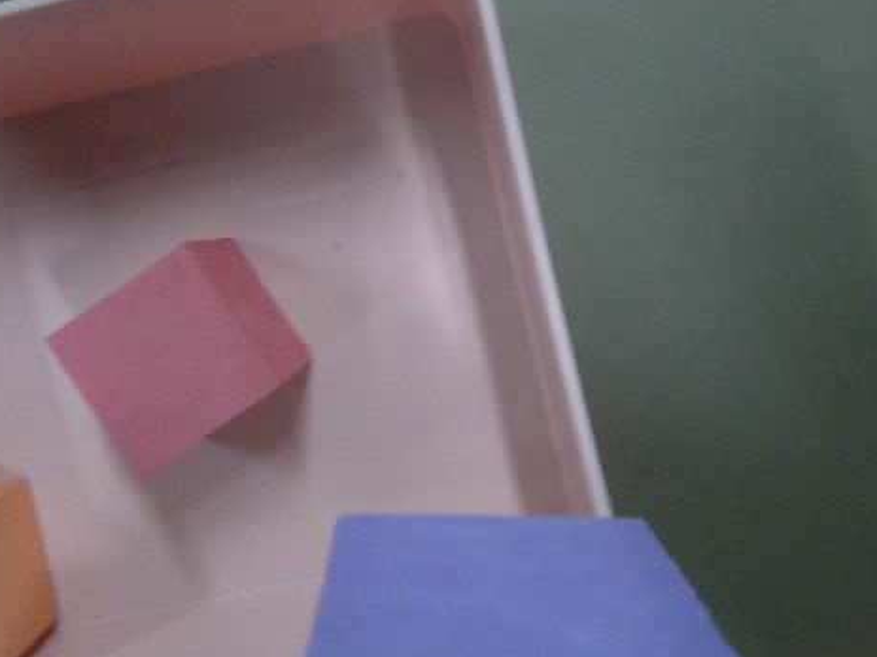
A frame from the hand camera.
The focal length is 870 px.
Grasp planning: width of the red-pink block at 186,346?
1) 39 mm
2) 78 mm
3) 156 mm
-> 2
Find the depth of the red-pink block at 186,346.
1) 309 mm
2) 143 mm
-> 1
